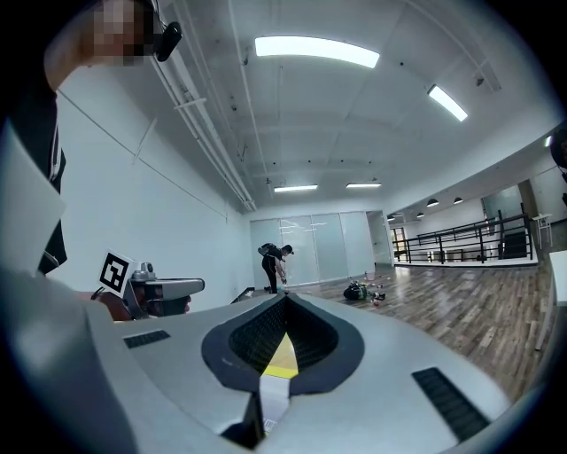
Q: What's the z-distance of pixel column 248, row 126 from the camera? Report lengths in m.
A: 2.37
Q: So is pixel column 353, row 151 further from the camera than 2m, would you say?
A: Yes.
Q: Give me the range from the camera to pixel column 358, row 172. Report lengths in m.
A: 4.13
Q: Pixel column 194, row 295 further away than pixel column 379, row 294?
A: No.
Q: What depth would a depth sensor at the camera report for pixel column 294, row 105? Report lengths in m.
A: 2.04
